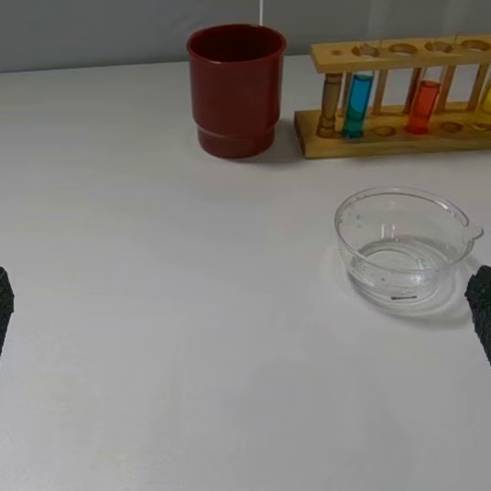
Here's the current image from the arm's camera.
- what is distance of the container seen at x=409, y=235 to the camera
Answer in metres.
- 0.431 metres
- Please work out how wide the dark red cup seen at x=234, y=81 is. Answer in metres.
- 0.075 metres
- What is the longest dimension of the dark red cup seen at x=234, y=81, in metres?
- 0.114 metres
